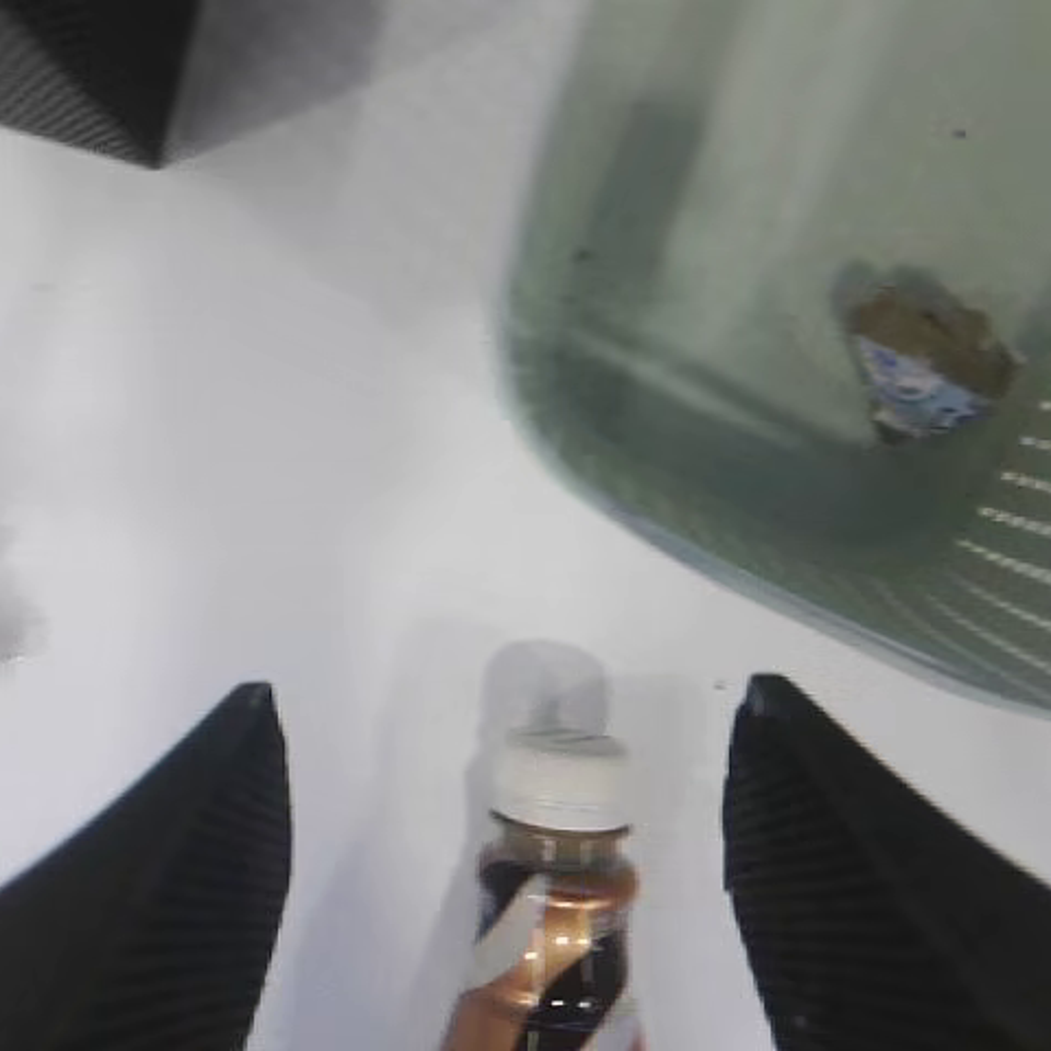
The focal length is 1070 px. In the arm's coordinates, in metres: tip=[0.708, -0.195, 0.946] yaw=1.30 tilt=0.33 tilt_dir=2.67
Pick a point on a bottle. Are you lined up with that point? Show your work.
Bottle: at (546, 986)
Spot straight below the gripper: (453, 520)
Gap right in the picture ≈ 0.017 m
Gap up in the picture ≈ -0.094 m
Picture right, in the arm's axes = (cos(yaw), sin(yaw)) = (cos(1.30), sin(1.30)) = (0.267, 0.964)
Picture up, in the arm's axes = (-sin(yaw), cos(yaw)) = (-0.964, 0.267)
Move = gap right × picture right + gap up × picture up = 0.017 × (0.267, 0.964) + (-0.094) × (-0.964, 0.267) = (0.095, -0.009) m
Goal = tip + move = (0.708, -0.195) + (0.095, -0.009) = (0.803, -0.204) m
Distance to move = √(0.095² + (-0.009)²) = 0.095 m
Lined up (within 0.02 m)? 0.095 ≥ 0.02, so no
